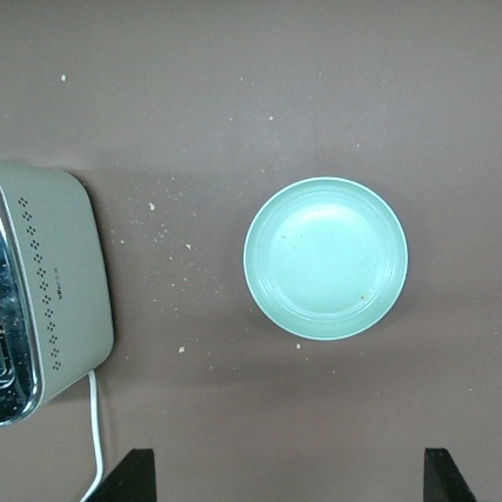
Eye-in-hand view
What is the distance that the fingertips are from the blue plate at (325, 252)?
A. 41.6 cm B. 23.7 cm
A

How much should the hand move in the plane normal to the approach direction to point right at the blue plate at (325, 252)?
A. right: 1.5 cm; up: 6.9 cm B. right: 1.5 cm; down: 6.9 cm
A

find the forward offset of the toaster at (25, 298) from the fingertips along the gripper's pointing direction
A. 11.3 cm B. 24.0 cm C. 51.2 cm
B

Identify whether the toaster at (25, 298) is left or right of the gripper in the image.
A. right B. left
B

